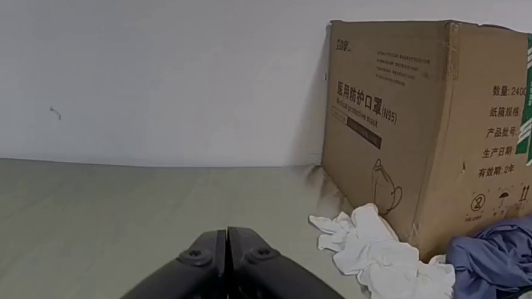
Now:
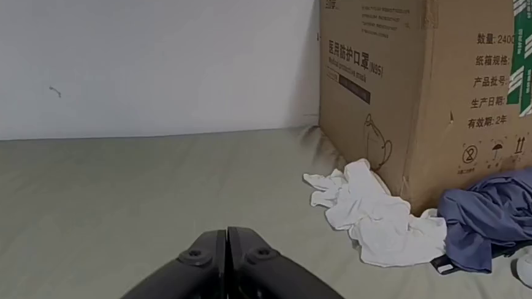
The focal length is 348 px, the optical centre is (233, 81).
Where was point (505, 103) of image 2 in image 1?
[514, 152]
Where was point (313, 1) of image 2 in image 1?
[323, 41]
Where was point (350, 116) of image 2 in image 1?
[357, 159]
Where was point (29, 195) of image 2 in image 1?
[25, 220]
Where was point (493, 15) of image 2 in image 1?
[508, 67]
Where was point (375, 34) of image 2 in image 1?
[390, 80]
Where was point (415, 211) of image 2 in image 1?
[424, 257]
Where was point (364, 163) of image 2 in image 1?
[372, 208]
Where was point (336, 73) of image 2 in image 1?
[344, 115]
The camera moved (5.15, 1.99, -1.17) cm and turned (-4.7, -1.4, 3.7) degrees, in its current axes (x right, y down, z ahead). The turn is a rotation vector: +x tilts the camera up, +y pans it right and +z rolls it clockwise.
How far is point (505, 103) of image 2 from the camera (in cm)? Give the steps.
Match in image 1: (514, 152)
Lens distortion: too large to triangulate
Estimated depth ≈ 57.1 cm
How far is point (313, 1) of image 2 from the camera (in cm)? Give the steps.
Match in image 1: (323, 41)
Lens distortion: small
Corrected for the turn = (323, 41) rotated by (4.7, 1.4, -3.7) degrees = (330, 5)
Shift in x = 330 − 313 = 17 px
Pixels from centre = 330 − 233 = 97 px
Depth = (focal length × move right − pixels from centre × move ahead) ÷ shift = (348 × 5.15 − 97 × (-1.17)) ÷ 17 = (1792.2 − (-113.49)) ÷ 17 = 1905.69 ÷ 17 = 112.1 cm
